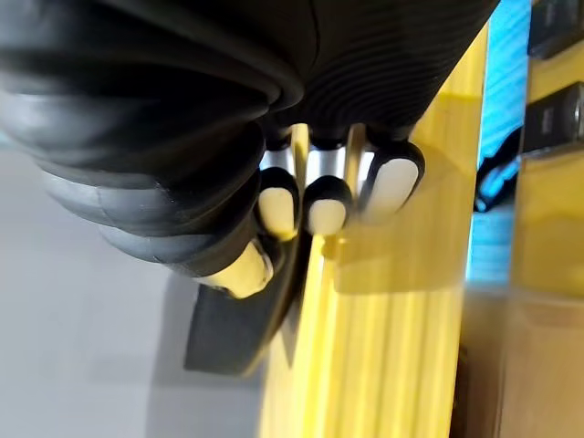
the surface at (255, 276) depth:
10.7 centimetres
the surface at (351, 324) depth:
13.0 centimetres
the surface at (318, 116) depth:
9.0 centimetres
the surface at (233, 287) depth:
10.4 centimetres
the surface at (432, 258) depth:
13.9 centimetres
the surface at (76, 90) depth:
4.1 centimetres
